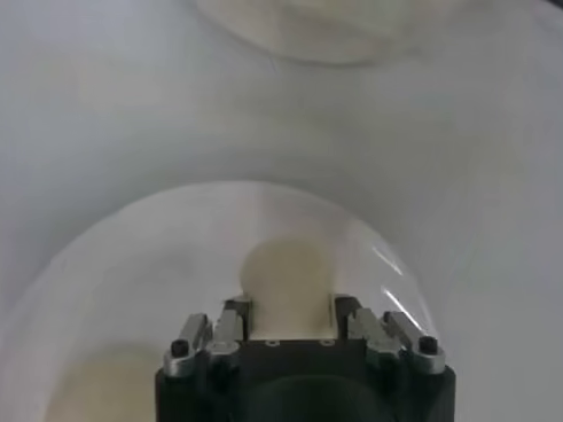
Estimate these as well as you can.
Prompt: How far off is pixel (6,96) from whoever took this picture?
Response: 9.5 inches

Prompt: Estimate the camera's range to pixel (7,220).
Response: 9.4 inches

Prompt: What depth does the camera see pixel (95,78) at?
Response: 9.9 inches

